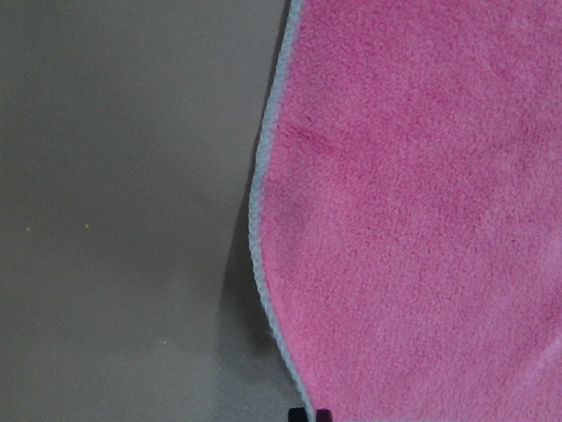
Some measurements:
What's the depth to the spot at (x=508, y=318)? [m] Reply in plain English. From where the picture was taken, the spot at (x=508, y=318) is about 0.208 m away.
The spot at (x=25, y=69) and the spot at (x=517, y=91): which of them is farther from the lens? Reply in plain English. Between the spot at (x=517, y=91) and the spot at (x=25, y=69), the one that lies farther from the camera is the spot at (x=517, y=91).
Estimate, in the real 3D scene, the distance from the spot at (x=390, y=322) to the spot at (x=25, y=69). [m] Reply in plain English. The real-world distance between the spot at (x=390, y=322) and the spot at (x=25, y=69) is approximately 0.179 m.
Is distance camera to the spot at (x=103, y=301) smaller than 0.4 m? Yes
Please tell me the depth of the spot at (x=100, y=154) as seen from the camera. [m] Reply in plain English. The distance from the camera to the spot at (x=100, y=154) comes out to 0.153 m.
For this image, determine the depth of the spot at (x=374, y=66). [m] Reply in plain English. The spot at (x=374, y=66) has a depth from the camera of 0.172 m.
Compute the depth of the spot at (x=390, y=322) in camera coordinates. [m] Reply in plain English. The spot at (x=390, y=322) is at a depth of 0.189 m.
